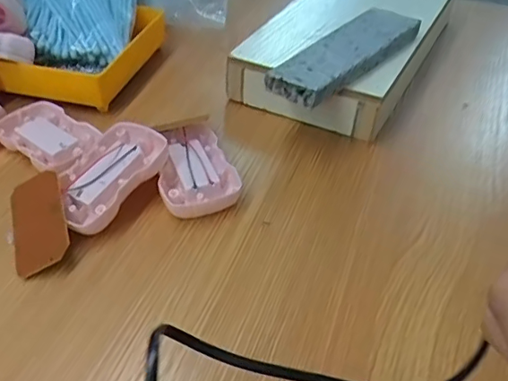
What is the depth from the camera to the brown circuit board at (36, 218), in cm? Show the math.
Edge pixels: (35, 174), (45, 269)
Actual size parallel to the image plane: about 6.2 cm
Size in the image = sqrt((45 - 35)^2 + (269 - 174)^2) = 96 px
Focal length: about 510 px
Distance from the camera = focal length * actual size / size in the image = 510 * 6.2 / 96 = 32.9 cm
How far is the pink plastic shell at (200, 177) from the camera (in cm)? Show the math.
Edge pixels: (200, 123), (200, 217)
Actual size parallel to the image plane: about 6.8 cm
Size in the image = 217 - 123 = 94 px
Distance from the camera = focal length * actual size / size in the image = 510 * 6.8 / 94 = 36.9 cm
